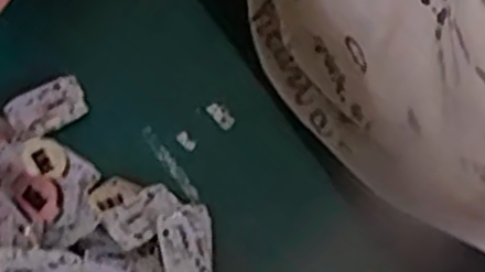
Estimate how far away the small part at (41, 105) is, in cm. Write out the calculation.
Opposite edges: (9, 125), (83, 90)
Real size ≈ 3.3 cm
Apparent size = √((83 - 9)² + (125 - 90)²) = 82 px
Focal length ≈ 810 px
Depth = focal length × real size / apparent size = 810 × 3.3 / 82 = 32.6 cm
